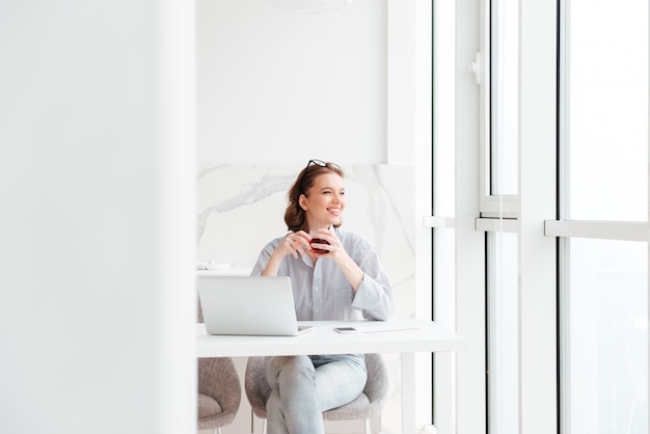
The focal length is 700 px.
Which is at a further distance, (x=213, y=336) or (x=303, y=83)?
(x=303, y=83)

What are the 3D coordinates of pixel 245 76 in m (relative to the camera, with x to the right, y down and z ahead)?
(-0.46, -0.82, 4.04)

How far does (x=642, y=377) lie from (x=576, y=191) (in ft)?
2.15

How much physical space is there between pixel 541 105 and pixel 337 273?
1.14m

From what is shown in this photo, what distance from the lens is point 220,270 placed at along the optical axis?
368cm

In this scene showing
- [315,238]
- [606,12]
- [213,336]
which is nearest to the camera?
[606,12]

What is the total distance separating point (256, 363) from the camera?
9.65 ft

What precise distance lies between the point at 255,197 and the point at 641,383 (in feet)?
8.34

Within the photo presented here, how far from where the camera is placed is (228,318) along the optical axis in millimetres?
2305

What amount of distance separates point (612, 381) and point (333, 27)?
9.12ft

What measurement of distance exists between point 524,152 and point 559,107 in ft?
0.64

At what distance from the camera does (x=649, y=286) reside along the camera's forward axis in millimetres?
1542

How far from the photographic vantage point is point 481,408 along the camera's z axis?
3.16 metres

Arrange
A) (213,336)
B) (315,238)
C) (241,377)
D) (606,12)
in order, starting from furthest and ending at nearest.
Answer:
(241,377), (315,238), (213,336), (606,12)

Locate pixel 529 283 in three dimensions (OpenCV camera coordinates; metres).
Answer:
(0.68, 0.22, 2.32)

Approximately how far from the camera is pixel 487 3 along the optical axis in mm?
3012

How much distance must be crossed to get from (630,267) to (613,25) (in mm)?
666

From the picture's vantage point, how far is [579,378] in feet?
7.18

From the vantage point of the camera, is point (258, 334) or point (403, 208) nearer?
point (258, 334)

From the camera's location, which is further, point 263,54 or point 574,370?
point 263,54

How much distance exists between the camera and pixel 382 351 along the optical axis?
2162 millimetres

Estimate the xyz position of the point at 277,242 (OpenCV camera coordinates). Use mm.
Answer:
(-221, 119, 3260)

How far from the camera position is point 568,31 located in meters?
2.28
